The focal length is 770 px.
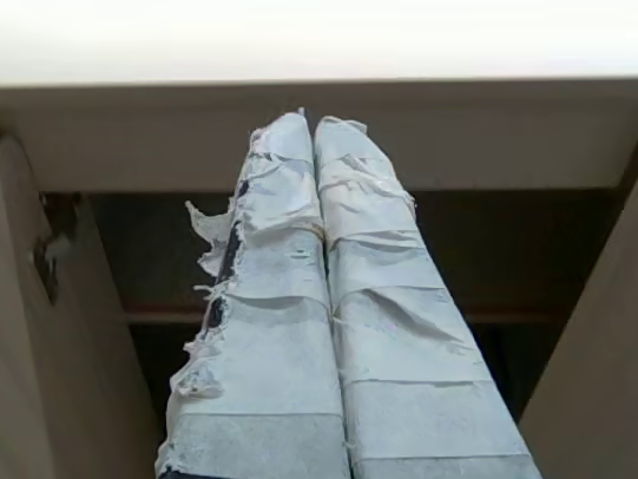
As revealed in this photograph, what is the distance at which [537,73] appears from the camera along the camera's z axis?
432 millimetres

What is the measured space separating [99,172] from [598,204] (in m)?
0.36

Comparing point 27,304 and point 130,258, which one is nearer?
point 27,304

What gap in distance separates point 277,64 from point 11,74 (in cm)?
15.5

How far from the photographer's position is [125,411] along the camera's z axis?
2.608 feet

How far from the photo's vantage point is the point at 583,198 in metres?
0.60

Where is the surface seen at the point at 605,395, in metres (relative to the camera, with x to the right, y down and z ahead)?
(0.261, 0.143, 0.742)

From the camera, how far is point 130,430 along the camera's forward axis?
0.82m

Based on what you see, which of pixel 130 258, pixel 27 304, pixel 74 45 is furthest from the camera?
pixel 130 258

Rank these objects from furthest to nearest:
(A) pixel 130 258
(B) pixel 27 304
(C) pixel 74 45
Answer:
1. (A) pixel 130 258
2. (B) pixel 27 304
3. (C) pixel 74 45

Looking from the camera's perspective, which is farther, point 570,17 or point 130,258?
point 130,258

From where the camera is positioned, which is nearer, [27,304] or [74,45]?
[74,45]

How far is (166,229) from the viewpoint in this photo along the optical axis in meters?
0.88

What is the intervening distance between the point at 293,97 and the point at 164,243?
48.0 cm

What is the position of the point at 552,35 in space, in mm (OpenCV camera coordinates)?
(134, -119, 454)

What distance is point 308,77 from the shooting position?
0.43 m

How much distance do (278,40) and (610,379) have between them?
458 mm

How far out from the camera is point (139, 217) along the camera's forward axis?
0.88 metres

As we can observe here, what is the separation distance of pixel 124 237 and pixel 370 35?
0.50 meters

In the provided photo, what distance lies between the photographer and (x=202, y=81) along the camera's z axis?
0.42 m

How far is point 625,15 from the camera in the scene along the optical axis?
0.47m

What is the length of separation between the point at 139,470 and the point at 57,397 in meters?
0.32

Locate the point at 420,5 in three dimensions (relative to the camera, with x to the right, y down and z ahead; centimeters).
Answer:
(6.1, -14.4, 47.2)
